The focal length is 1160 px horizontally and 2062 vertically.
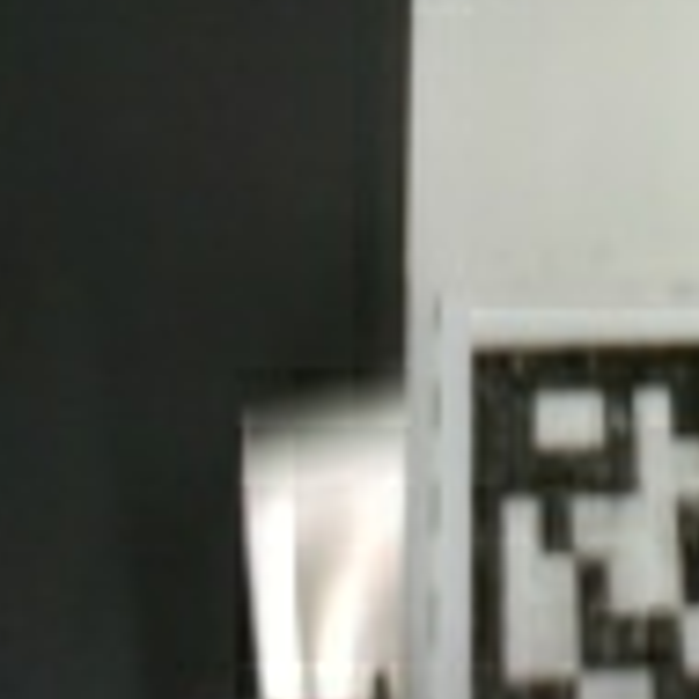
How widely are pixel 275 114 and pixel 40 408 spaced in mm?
52

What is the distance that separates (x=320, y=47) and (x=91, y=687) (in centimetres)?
8.0

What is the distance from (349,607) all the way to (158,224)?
0.055 metres

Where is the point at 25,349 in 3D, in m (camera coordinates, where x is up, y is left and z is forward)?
(0.001, 0.059, 0.228)

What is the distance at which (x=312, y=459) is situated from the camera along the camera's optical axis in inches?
9.16

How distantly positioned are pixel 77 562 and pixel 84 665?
0.036ft

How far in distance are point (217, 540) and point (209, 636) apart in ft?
0.034

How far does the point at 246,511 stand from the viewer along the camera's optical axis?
233mm

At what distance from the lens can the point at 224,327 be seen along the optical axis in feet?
0.756

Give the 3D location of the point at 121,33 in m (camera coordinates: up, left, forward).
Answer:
(0.033, 0.042, 0.225)

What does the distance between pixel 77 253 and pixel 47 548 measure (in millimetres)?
31

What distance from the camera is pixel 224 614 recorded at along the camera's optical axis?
235mm

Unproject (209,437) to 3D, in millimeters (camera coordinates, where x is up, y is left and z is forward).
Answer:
(-9, 26, 232)

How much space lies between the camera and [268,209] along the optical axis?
0.752 ft

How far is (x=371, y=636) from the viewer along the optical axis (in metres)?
0.235

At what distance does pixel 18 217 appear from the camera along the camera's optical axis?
226mm

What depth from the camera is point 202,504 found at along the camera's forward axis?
233 mm

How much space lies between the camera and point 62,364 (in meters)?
0.229
